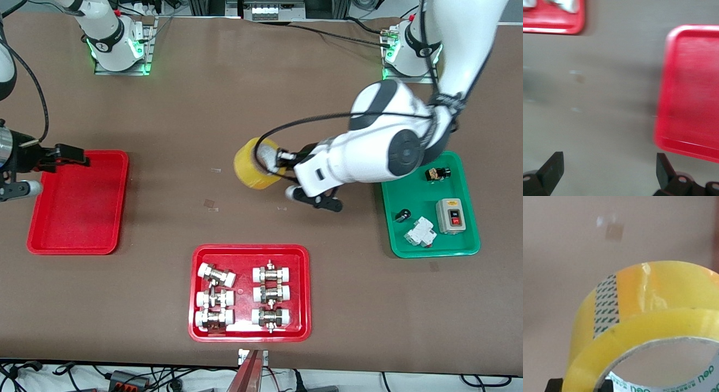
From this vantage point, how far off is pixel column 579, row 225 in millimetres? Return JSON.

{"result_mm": 424}

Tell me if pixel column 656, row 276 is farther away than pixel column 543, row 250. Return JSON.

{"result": false}

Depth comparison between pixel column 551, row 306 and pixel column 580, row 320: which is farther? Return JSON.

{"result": "pixel column 551, row 306"}

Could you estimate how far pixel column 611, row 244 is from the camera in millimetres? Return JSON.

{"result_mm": 467}

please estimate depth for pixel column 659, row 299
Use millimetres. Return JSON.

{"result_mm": 127}

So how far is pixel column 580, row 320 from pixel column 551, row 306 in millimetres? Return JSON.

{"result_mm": 301}

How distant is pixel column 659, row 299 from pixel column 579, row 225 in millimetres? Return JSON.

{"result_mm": 321}

